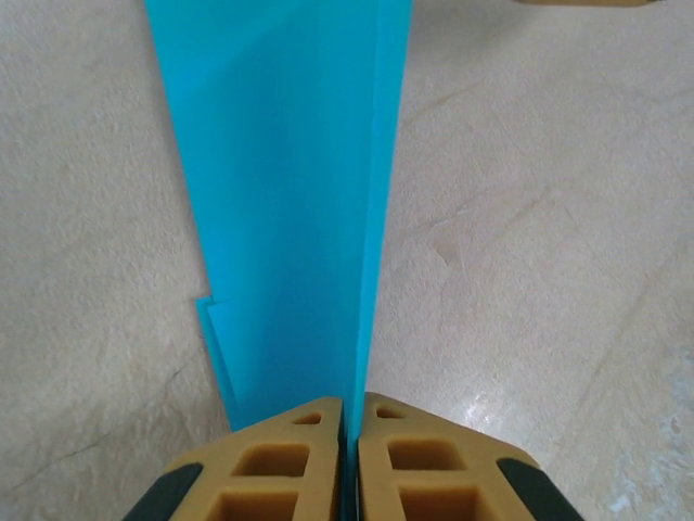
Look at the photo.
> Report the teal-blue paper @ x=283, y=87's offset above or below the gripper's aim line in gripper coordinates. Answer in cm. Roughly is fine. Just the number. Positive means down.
-6
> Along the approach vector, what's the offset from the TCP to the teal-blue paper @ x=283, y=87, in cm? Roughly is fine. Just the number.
6
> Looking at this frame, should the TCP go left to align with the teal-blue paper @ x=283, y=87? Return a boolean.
True
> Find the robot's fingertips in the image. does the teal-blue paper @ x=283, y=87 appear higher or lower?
Higher
